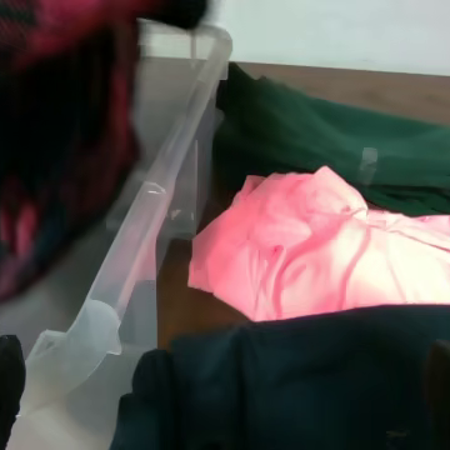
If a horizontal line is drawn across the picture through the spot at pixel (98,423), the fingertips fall above it.
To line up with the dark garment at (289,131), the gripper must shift right.
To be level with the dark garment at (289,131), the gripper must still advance 29.6 centimeters.
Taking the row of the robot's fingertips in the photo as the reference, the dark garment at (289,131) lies above it.
